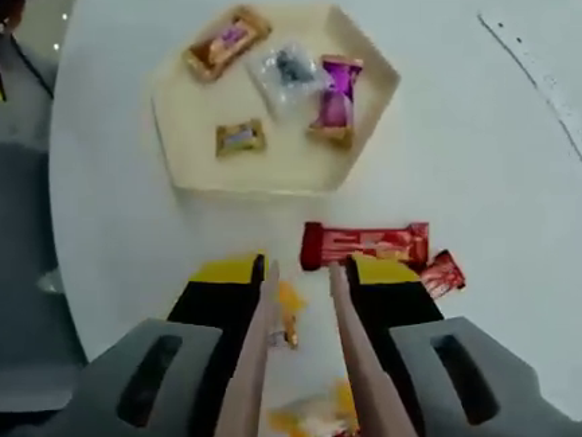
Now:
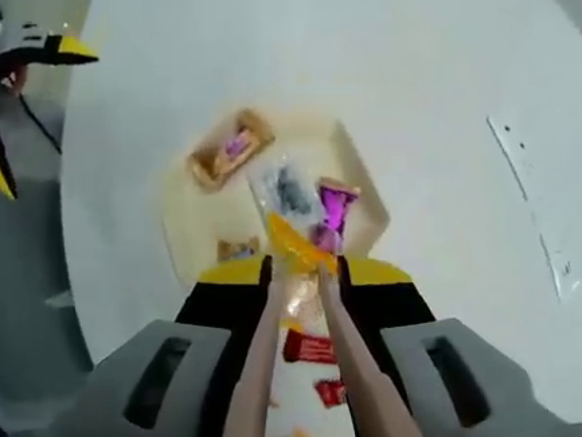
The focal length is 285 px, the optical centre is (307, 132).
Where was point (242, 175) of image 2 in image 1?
[239, 63]
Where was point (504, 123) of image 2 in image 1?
[497, 20]
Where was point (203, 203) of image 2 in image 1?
[199, 94]
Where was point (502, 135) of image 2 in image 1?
[496, 29]
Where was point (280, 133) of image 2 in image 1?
[276, 24]
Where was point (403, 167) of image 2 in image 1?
[405, 49]
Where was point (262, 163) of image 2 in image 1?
[260, 51]
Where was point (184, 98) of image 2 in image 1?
[180, 19]
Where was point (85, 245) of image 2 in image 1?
[71, 171]
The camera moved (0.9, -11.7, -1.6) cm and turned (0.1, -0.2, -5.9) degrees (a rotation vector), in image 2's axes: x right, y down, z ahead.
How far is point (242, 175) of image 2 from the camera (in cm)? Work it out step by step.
Same point in image 1: (239, 63)
Lens distortion: small
With the camera's turn undone = (239, 63) rotated by (-0.1, 0.2, 5.9) degrees = (247, 57)
Parallax in y = 57 - 175 = -118 px
Pixels from centre = 57 - 132 = -75 px
Depth = (focal length * move down - pixels from centre * move ahead) / parallax = (285 * (-11.7) - (-75) * (-1.6)) / (-118) = (-3334.5 - 120) / (-118) = -3454.5 / (-118) = 29.3 cm
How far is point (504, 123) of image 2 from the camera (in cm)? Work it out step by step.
Same point in image 1: (497, 20)
Lens distortion: too large to triangulate
Depth: about 33.7 cm
